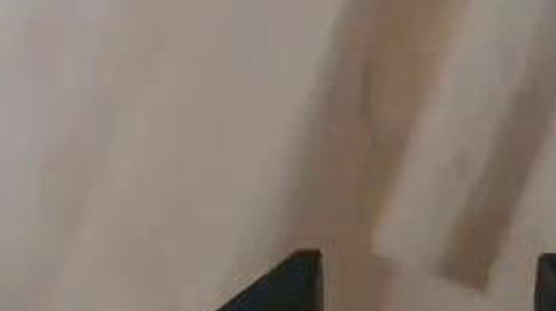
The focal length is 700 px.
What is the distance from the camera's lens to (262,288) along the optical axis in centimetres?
9.1

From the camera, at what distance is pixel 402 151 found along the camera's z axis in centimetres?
25.2

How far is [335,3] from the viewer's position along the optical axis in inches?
10.48

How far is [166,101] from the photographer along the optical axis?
0.911 ft

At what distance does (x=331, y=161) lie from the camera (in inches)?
10.15

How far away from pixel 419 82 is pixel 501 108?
0.031m

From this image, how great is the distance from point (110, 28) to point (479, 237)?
0.543 ft

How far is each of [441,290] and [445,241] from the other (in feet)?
0.058

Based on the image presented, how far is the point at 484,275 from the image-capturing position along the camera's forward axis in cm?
23.8

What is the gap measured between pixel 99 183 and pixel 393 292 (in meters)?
0.121

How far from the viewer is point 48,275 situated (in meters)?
0.280

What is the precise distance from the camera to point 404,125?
0.253 m

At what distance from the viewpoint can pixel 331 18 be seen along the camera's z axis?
0.872ft

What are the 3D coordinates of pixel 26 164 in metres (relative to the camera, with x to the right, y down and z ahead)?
(-0.097, 0.004, 0.289)

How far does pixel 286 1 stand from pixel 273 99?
0.039m

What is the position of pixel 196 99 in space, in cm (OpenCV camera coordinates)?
(-3.0, -2.1, 27.5)

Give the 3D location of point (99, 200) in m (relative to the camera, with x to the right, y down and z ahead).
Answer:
(-0.067, 0.017, 0.279)
